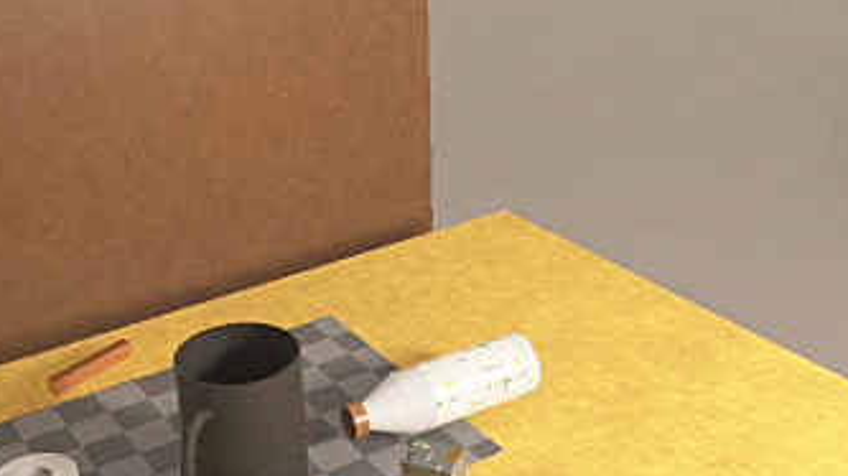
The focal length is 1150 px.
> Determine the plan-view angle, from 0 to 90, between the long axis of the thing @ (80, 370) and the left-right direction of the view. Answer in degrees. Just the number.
54
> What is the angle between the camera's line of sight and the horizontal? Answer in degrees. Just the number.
25
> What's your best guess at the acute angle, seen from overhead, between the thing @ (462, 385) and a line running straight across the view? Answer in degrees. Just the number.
32
